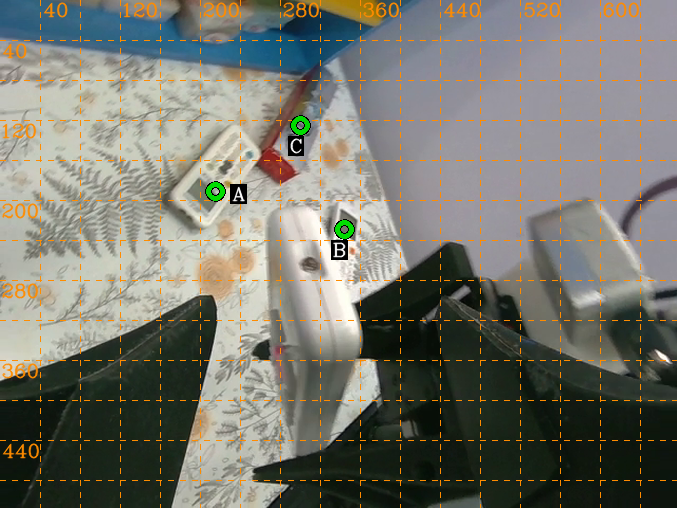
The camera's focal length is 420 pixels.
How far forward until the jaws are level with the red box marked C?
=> 370 mm.
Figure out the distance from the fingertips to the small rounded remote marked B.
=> 429 mm.
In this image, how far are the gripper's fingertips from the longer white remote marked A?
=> 309 mm.
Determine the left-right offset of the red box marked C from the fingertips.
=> Left by 37 mm.
